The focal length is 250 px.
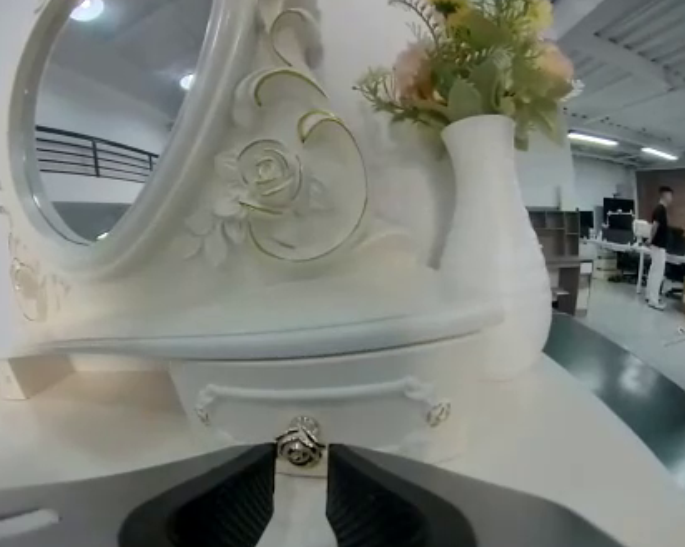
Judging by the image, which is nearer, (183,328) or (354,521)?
(354,521)

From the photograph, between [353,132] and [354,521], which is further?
[353,132]

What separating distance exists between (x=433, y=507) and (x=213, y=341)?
114 millimetres

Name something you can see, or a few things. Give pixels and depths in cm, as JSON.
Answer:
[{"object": "raised shelf", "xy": [271, 341], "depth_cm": 10.5}]

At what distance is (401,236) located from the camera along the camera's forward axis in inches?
9.30

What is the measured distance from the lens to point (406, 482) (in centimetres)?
6.4

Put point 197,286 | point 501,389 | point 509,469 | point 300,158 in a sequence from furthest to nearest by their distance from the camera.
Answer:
point 197,286 > point 300,158 > point 501,389 > point 509,469

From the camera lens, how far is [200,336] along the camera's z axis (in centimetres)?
11.5

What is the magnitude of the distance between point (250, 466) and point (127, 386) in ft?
0.954

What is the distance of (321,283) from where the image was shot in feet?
0.687

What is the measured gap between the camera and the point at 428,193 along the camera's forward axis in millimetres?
248

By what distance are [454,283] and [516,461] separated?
13.6 centimetres

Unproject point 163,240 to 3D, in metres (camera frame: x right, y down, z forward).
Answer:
(-0.192, -0.044, 0.236)

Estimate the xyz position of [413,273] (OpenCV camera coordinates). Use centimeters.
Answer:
(5.8, -0.1, 20.9)

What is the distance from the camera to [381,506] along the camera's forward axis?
5.9 centimetres

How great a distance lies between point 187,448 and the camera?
135 mm

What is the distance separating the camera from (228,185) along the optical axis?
0.741 ft

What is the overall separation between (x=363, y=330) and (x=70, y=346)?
0.247 m
